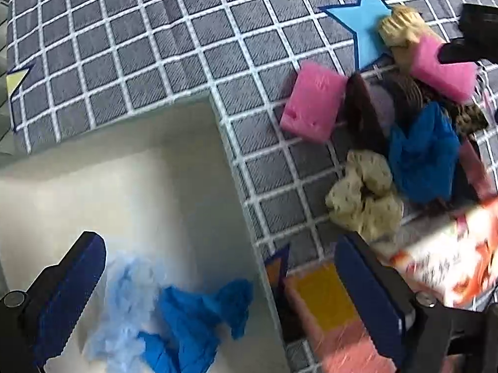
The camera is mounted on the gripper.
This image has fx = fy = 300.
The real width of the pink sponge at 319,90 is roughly 4 cm.
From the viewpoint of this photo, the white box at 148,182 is 28 cm away.
